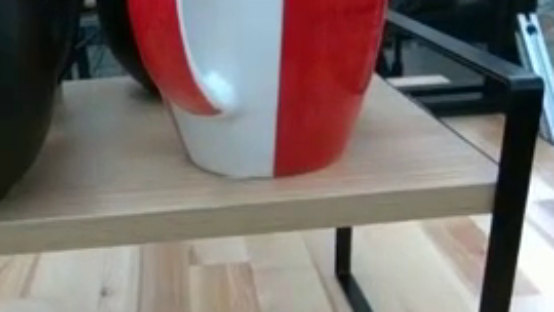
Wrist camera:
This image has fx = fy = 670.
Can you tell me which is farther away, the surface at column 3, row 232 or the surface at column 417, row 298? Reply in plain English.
It would be the surface at column 417, row 298.

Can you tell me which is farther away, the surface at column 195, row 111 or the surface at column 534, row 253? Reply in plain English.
It would be the surface at column 534, row 253.

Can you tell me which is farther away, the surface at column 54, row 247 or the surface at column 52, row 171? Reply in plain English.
It would be the surface at column 52, row 171.

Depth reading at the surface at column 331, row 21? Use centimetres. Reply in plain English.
The surface at column 331, row 21 sits about 20.9 centimeters away.

